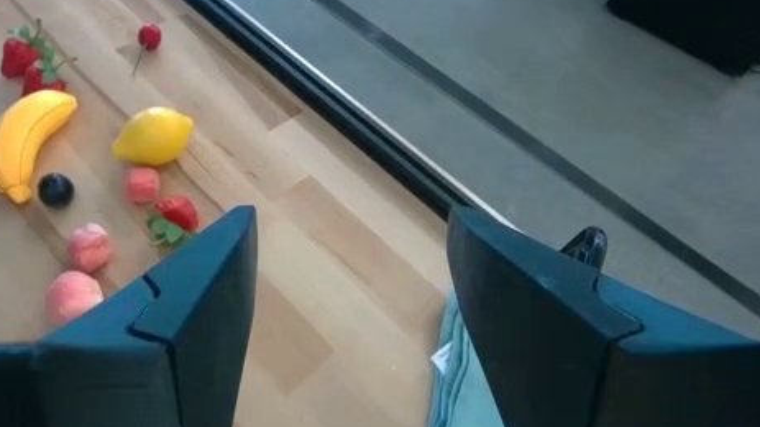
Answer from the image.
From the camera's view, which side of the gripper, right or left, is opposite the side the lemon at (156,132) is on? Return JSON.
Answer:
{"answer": "right"}
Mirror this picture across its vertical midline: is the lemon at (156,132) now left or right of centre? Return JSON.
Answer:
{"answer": "right"}
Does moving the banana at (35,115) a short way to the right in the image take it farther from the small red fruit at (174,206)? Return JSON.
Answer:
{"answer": "no"}
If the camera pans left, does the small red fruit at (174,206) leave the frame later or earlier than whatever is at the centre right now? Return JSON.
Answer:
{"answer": "later"}
